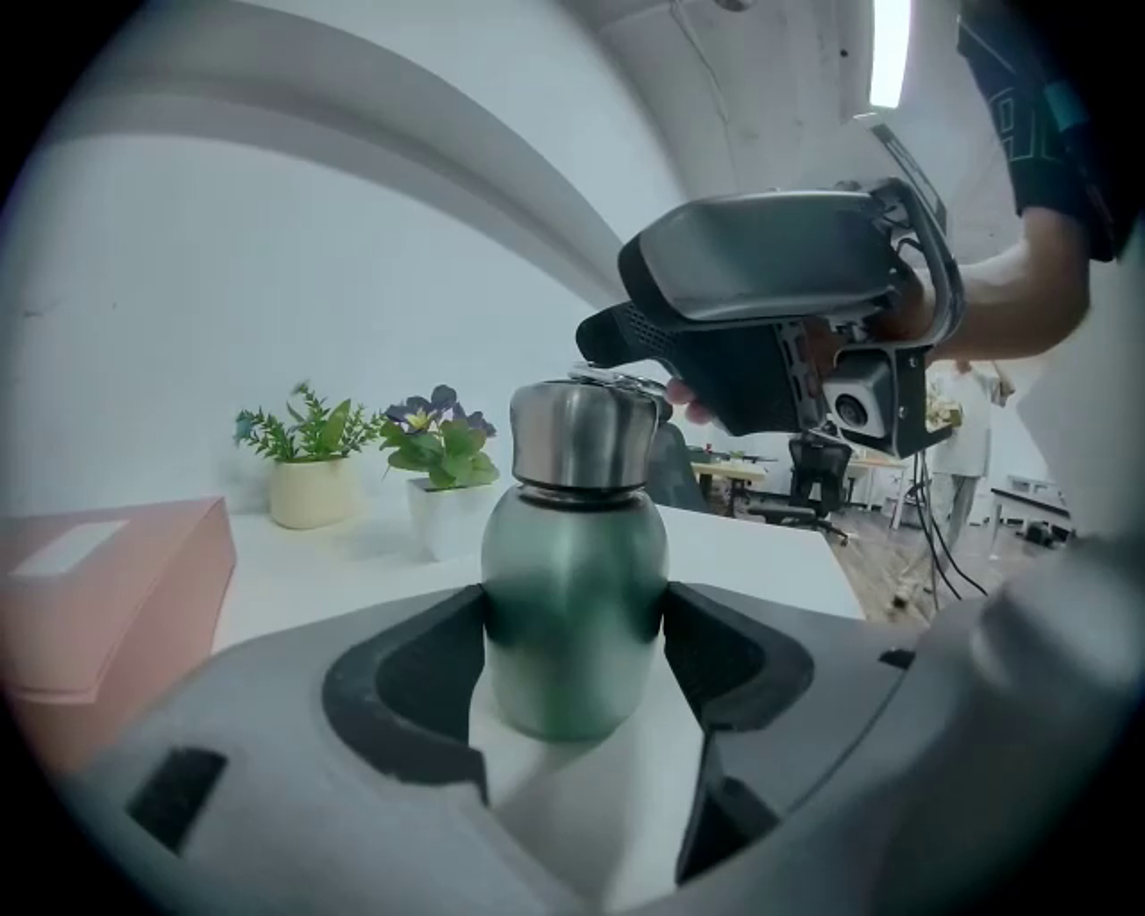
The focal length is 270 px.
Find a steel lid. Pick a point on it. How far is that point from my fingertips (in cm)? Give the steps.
Where the fingertips would meet: pixel (591, 580), depth ≈ 11.0 cm
Steel lid: pixel (576, 435), depth ≈ 7.0 cm
Ahead = object depth − fingertip depth = 7.0 − 11.0 = -4.0 cm
Right of the fingertips ≈ -0.7 cm
Down from the fingertips ≈ -5.9 cm
Straight-line distance = √(ahead² + right² + down²) = √((-4.0)² + (-0.7)² + (-5.9)²) = 7.2 cm
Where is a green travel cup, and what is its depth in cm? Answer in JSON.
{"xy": [573, 591], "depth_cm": 6.7}
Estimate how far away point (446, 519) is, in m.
0.212
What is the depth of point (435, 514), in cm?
20.6
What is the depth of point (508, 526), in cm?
7.5
